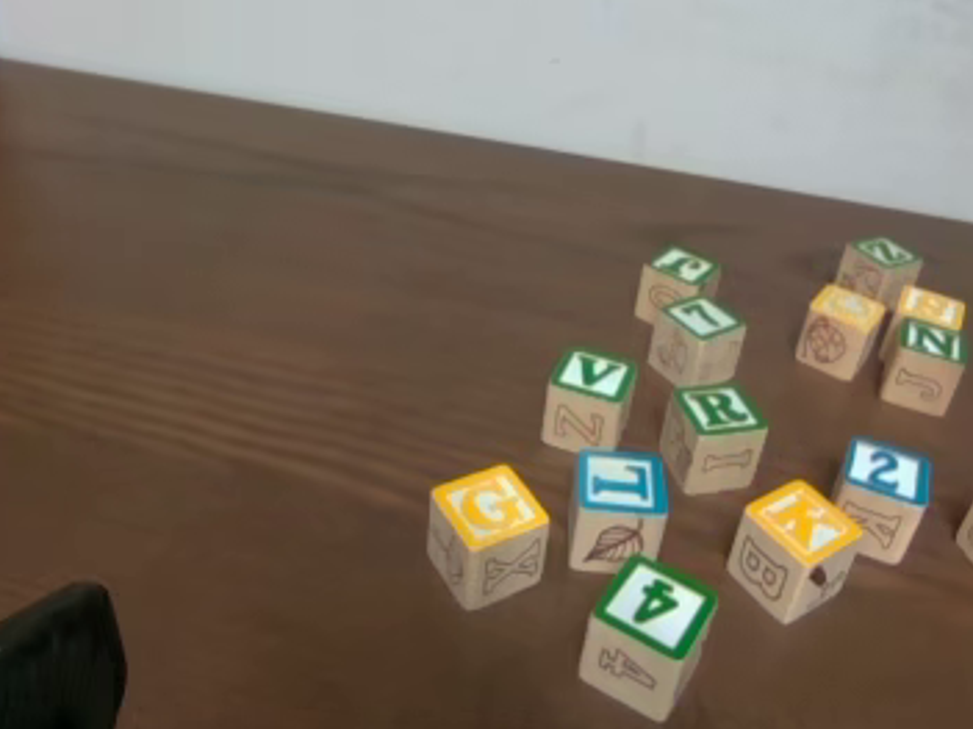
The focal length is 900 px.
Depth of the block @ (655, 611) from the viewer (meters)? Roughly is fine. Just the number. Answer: 0.27
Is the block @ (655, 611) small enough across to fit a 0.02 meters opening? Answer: No.
